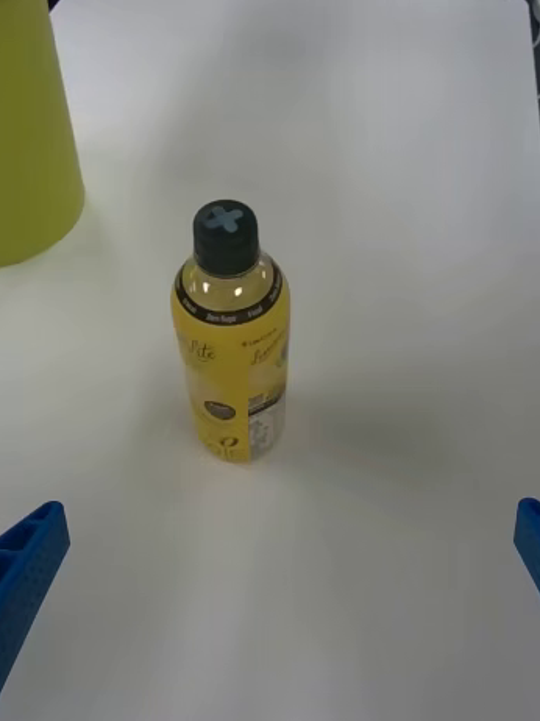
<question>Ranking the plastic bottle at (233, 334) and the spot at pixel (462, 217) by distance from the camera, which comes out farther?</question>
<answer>The spot at pixel (462, 217) is deeper.</answer>
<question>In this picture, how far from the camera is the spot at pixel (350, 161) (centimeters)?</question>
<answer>Approximately 61.6cm.</answer>
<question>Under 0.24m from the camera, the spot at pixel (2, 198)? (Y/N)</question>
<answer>N.</answer>
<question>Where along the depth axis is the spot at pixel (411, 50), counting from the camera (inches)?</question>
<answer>Close to 28.8in.</answer>
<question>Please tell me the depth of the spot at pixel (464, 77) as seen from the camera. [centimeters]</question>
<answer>Roughly 70.0cm from the viewpoint.</answer>
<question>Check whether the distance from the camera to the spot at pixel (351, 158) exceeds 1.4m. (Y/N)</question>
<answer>N.</answer>
